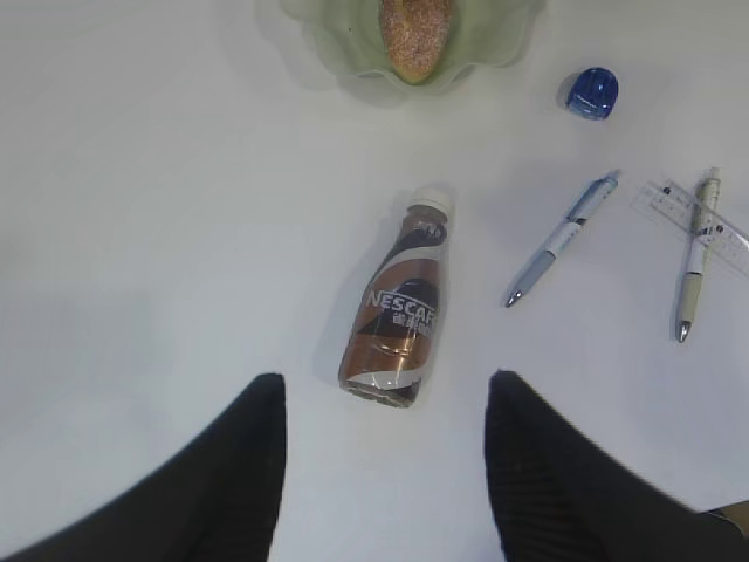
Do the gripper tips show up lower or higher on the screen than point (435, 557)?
higher
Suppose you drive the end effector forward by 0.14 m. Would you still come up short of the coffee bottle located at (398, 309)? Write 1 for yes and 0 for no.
1
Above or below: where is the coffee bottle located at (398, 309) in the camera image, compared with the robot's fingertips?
above
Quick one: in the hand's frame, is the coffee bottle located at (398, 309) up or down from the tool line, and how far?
0.100 m down
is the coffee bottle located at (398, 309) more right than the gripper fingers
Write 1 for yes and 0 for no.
1
